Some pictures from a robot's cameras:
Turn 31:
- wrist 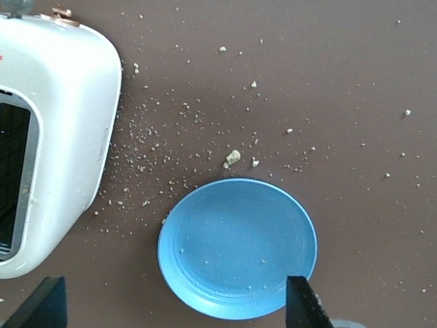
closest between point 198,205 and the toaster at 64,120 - The toaster at 64,120.
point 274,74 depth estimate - 42.6 centimeters.
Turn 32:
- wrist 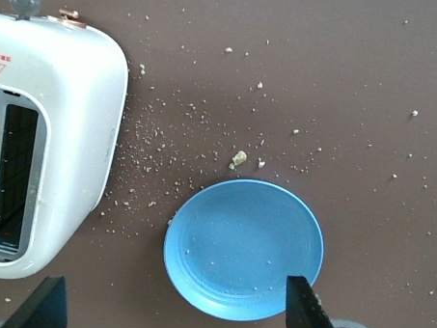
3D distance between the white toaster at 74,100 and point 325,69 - 28.1 centimeters.
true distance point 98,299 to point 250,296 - 20.8 centimeters.
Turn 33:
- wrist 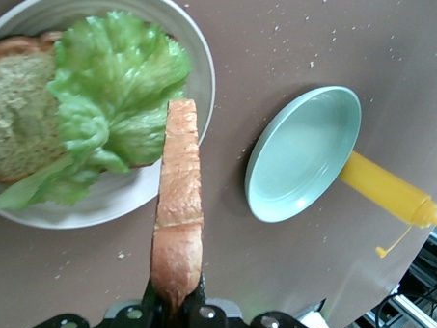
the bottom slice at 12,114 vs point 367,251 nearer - The bottom slice at 12,114.
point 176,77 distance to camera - 27.3 centimeters.
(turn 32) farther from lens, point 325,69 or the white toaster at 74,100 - Point 325,69.
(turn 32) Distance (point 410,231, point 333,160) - 14.2 centimeters.
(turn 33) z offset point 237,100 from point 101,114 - 14.3 centimeters.
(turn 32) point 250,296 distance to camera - 51.0 centimeters.
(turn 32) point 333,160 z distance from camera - 45.9 centimeters.
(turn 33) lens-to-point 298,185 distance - 54.2 centimeters.
